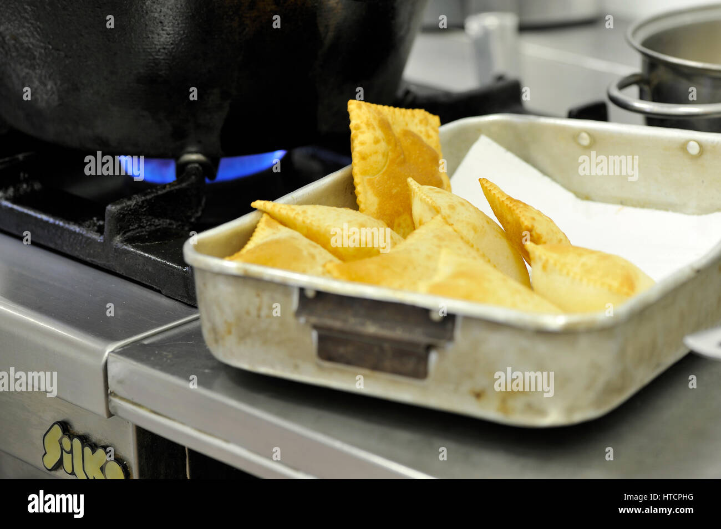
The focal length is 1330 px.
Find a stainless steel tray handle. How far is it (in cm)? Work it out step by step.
Pixel: (375, 332)
Edges: (295, 315), (442, 347)
Span in the image = √((442 - 295)² + (347 - 315)²) = 150 px
True span ≈ 9.4 cm
Distance = focal length · true span / span in the image = 1330 · 9.4 / 150 = 83.3 cm
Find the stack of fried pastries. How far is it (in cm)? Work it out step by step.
Pixel: (434, 232)
Edges: (255, 201), (650, 284)
Span in the image = √((650 - 255)² + (284 - 201)²) = 404 px
True span ≈ 28.4 cm
Distance = focal length · true span / span in the image = 1330 · 28.4 / 404 = 93.5 cm
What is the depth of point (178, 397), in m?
0.927
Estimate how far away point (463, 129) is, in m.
1.143
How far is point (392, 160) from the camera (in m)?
1.030
